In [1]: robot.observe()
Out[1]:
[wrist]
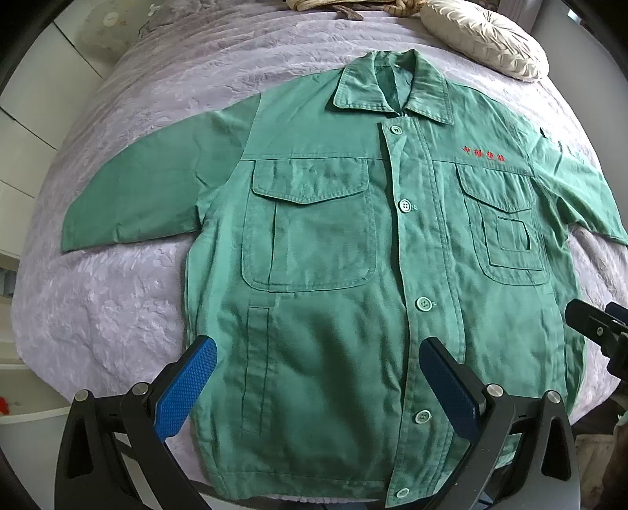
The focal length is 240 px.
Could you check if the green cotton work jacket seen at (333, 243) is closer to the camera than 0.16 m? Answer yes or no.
No.
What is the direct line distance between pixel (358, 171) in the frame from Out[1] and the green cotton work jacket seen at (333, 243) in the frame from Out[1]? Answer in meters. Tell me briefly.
Roughly 0.086 m in a straight line.
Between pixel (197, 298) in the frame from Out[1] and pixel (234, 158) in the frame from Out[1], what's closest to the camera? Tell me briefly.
pixel (197, 298) in the frame from Out[1]
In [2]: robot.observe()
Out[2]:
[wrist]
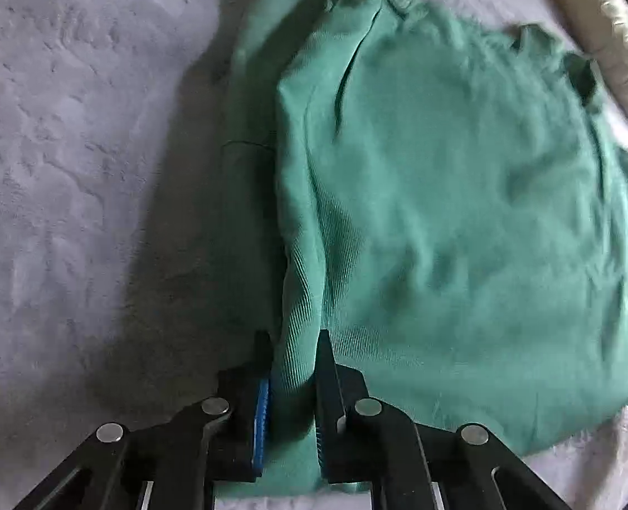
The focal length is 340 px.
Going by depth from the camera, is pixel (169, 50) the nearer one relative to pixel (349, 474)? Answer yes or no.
No.
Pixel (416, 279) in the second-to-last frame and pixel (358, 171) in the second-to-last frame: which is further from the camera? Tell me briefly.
Pixel (358, 171) in the second-to-last frame is the farther one.
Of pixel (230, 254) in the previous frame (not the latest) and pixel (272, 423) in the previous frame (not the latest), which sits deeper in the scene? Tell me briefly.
It's pixel (230, 254) in the previous frame (not the latest).
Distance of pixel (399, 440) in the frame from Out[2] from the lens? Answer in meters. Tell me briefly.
0.065 m or so.
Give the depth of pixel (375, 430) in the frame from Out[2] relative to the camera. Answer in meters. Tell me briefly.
The depth is 0.069 m.
